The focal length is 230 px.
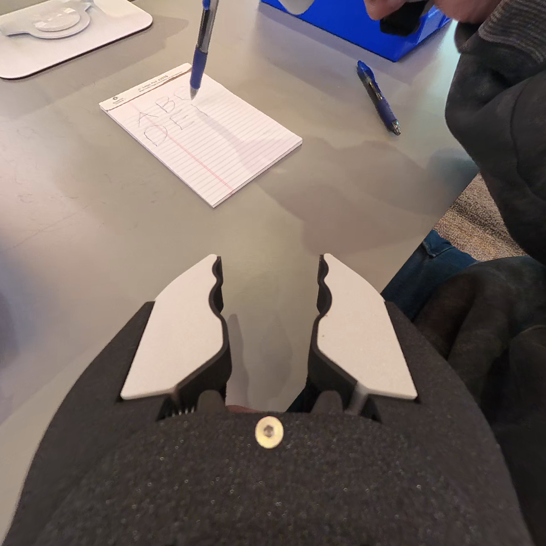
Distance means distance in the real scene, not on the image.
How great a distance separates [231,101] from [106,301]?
0.865ft

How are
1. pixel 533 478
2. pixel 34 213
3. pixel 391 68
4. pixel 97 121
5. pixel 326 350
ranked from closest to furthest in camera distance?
1. pixel 326 350
2. pixel 533 478
3. pixel 34 213
4. pixel 97 121
5. pixel 391 68

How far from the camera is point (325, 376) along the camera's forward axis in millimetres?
71

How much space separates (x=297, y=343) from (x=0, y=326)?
22.3 centimetres

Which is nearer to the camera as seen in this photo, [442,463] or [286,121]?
[442,463]

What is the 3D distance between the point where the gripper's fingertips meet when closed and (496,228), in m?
1.409

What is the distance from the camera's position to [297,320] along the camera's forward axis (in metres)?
0.177

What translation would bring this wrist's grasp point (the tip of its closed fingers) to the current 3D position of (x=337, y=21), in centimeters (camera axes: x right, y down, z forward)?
(9.4, -35.3, 18.7)

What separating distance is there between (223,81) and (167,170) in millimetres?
161

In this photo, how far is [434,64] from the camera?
1.043 ft

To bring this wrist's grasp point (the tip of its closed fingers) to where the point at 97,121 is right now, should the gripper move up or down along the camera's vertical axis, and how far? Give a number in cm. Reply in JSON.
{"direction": "up", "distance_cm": 16.4}

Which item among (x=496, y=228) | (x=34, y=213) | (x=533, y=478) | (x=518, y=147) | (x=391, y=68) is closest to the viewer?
(x=533, y=478)

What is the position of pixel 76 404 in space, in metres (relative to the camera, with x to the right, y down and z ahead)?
(-0.049, 0.033, 0.058)

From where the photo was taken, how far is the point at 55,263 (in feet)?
0.632

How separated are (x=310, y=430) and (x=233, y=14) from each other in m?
0.551

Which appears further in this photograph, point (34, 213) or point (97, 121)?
point (97, 121)

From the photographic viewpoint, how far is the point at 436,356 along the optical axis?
69 mm

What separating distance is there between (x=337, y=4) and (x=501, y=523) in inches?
19.64

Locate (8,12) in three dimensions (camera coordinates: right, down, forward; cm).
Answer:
(-40.2, -39.6, 34.8)

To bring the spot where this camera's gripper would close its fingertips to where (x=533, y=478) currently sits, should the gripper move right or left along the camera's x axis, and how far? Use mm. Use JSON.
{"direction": "right", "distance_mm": 158}

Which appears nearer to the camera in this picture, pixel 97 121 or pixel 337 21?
pixel 97 121

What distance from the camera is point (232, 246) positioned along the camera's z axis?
0.202 m

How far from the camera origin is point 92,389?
0.061 metres

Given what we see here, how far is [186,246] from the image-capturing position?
20.1 cm

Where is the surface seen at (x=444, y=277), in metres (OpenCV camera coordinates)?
(0.243, 0.007, 0.325)

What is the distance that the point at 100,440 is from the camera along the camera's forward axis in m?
0.051

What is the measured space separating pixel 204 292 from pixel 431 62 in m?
0.451
